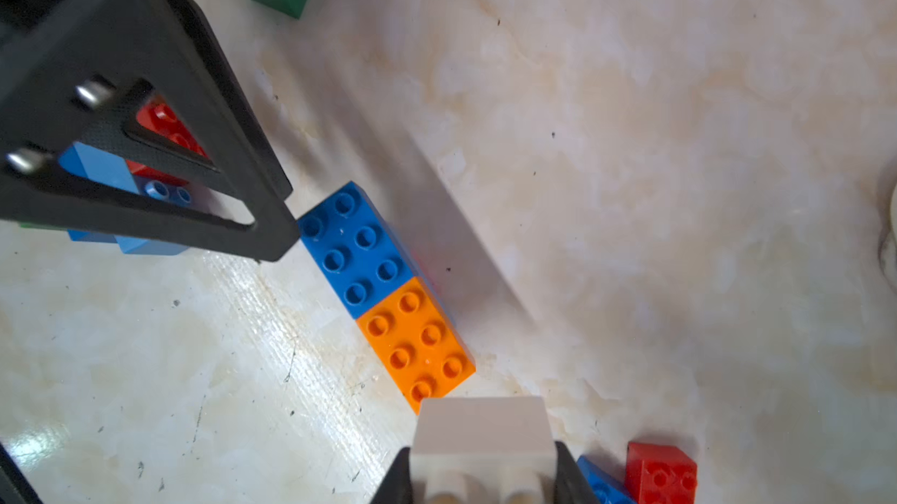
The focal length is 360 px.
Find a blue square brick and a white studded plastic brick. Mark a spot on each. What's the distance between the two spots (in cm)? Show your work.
Blue square brick: at (347, 237), depth ≈ 15.8 cm
White studded plastic brick: at (484, 444), depth ≈ 8.0 cm
Gap across the image ≈ 7.6 cm
Depth gap = 15.8 - 8.0 = 7.8 cm
Total distance = sqrt(gap across the image^2 + depth gap^2) = sqrt(7.6^2 + 7.8^2) = 10.9 cm
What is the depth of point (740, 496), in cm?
22.6
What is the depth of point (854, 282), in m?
0.237
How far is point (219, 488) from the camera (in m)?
0.207
